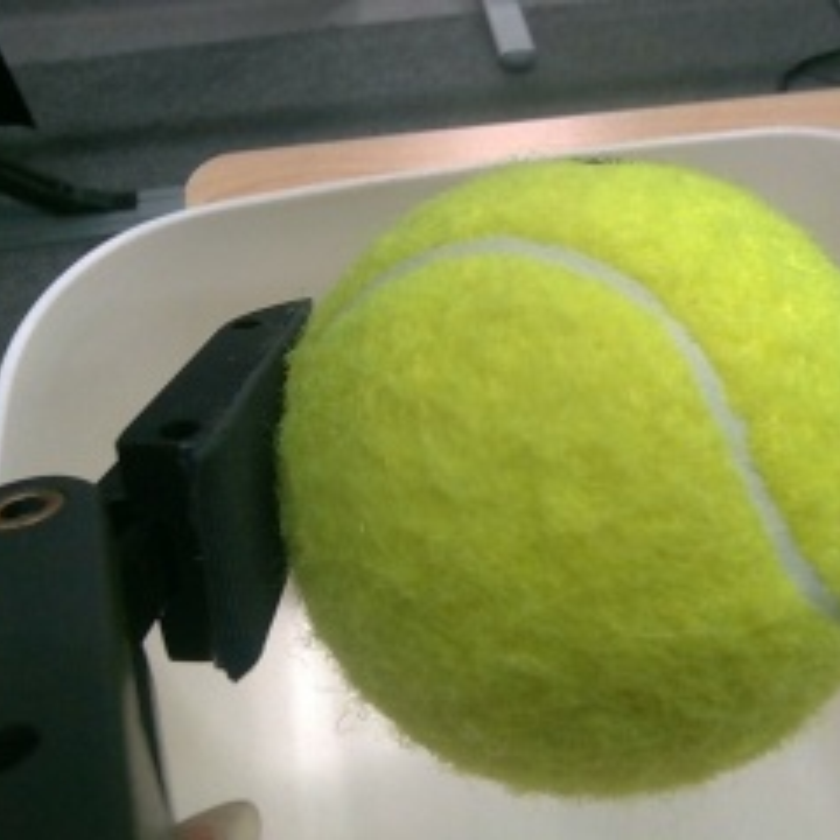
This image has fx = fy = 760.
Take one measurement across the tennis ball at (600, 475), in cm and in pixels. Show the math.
Physical span ≈ 5.1 cm
Edges: (600, 166), (600, 796)
Span in pixels = 796 - 166 = 630 px
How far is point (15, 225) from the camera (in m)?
1.185
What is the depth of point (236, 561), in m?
0.078
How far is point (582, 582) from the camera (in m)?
0.050
